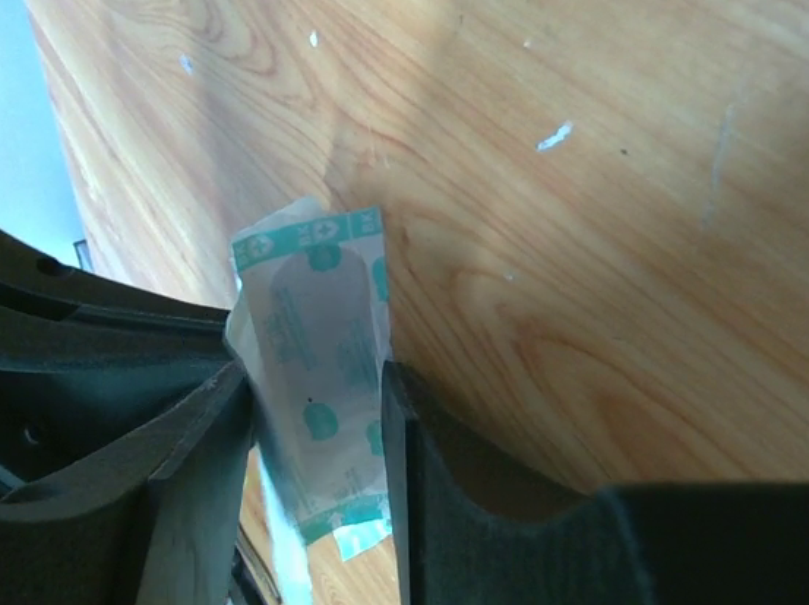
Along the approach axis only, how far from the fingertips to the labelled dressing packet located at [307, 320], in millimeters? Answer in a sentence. The approach depth from the fingertips to the labelled dressing packet located at [307, 320] is about 6 millimeters.
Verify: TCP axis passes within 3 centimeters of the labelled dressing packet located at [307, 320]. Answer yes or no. yes
